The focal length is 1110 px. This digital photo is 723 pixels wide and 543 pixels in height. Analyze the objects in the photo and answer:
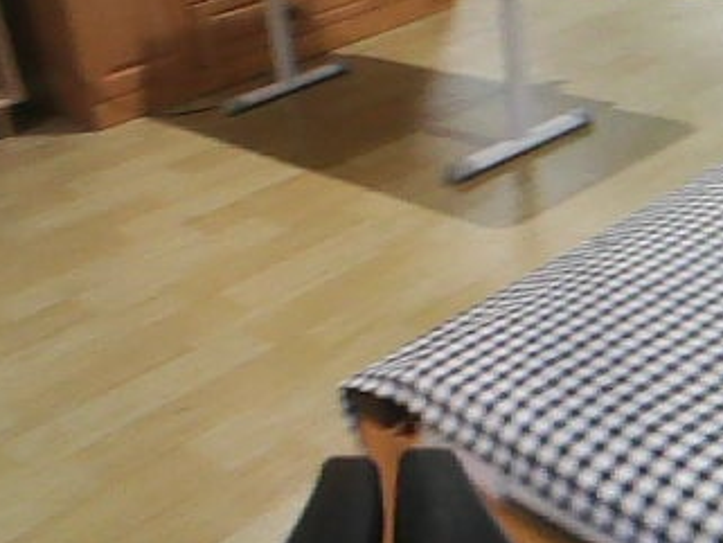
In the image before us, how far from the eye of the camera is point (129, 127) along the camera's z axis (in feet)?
11.26

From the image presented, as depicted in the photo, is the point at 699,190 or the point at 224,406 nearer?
the point at 699,190

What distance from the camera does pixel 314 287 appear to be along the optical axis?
2313 mm

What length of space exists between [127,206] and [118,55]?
762mm

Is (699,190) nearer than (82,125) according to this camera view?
Yes

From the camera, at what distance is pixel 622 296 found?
1.10 meters

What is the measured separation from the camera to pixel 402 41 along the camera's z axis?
394.7cm

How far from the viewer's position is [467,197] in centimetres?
263.8

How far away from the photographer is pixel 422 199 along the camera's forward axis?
2.66 m

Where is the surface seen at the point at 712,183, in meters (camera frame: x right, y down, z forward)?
(0.407, -0.102, 1.293)

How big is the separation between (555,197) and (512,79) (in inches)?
14.49

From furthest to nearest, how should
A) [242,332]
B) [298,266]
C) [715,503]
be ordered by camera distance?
1. [298,266]
2. [242,332]
3. [715,503]

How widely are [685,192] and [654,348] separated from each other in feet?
1.12

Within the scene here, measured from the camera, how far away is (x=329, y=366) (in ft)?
6.62

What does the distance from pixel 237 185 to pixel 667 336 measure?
198.4 centimetres

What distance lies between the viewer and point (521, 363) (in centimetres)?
101.3

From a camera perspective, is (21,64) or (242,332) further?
(21,64)

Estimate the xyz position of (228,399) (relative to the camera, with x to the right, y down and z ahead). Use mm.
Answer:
(-232, 224, 1965)

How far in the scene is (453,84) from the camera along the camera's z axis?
11.254 feet

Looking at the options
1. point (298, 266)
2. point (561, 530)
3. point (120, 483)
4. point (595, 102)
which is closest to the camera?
point (561, 530)

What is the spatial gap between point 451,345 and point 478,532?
0.98 metres

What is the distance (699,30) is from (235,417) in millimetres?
2351

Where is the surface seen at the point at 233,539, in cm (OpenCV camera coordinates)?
(-18.4, 38.4, 162.1)
